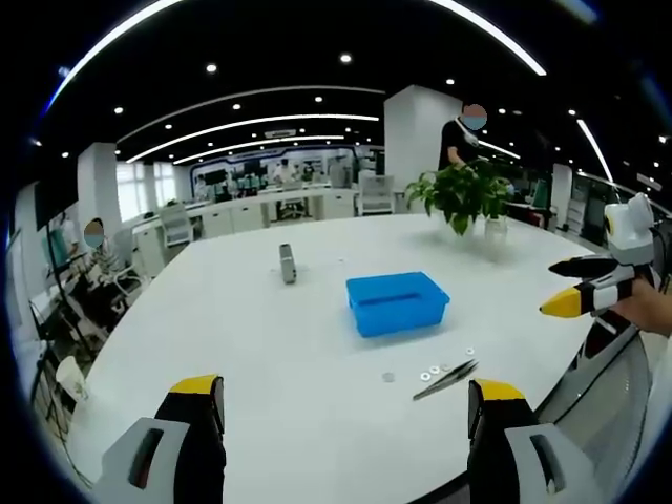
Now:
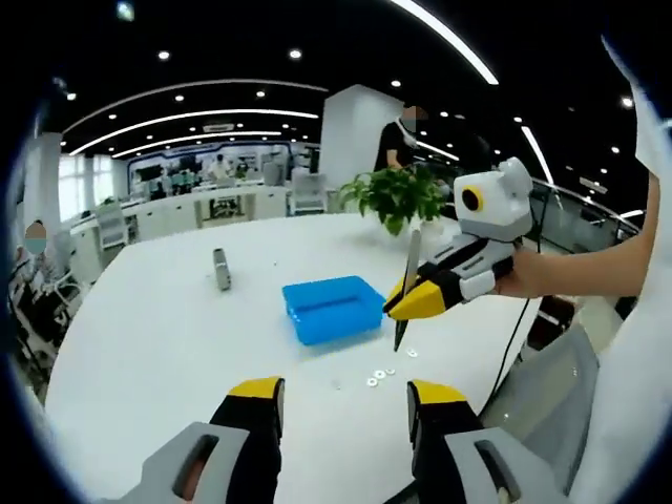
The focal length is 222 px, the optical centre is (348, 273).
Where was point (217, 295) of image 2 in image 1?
[282, 288]
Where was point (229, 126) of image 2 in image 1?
[291, 131]
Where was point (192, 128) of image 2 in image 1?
[254, 134]
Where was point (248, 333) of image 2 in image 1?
[309, 322]
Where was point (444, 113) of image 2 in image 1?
[502, 110]
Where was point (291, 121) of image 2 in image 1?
[353, 124]
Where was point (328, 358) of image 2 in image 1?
[385, 350]
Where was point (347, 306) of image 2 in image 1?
[409, 301]
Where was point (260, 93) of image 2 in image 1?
[319, 99]
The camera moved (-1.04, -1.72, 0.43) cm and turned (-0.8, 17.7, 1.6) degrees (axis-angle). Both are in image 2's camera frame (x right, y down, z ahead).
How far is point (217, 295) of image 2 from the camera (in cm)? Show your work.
Same point in image 1: (282, 288)
Lens distortion: too large to triangulate
Estimated depth ≈ 44.1 cm
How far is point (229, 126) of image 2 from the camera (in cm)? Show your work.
Same point in image 1: (291, 131)
Lens distortion: too large to triangulate
Estimated depth ≈ 389.5 cm
